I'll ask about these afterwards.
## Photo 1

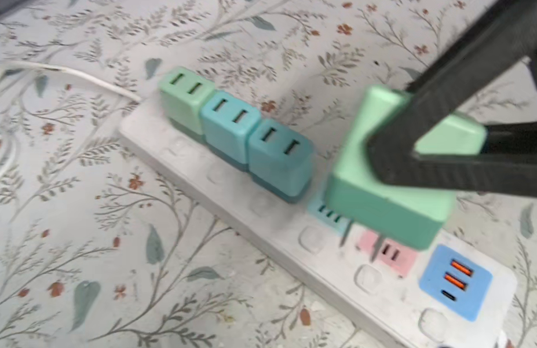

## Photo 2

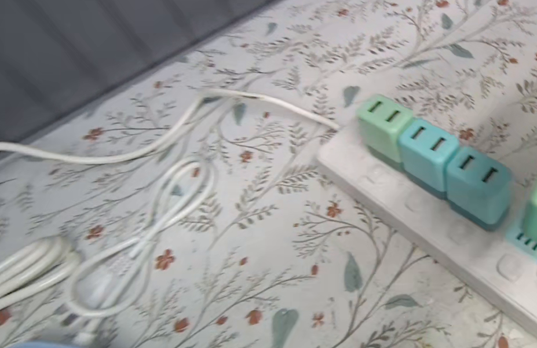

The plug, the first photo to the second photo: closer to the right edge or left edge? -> Right edge
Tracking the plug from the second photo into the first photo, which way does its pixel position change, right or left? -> Left
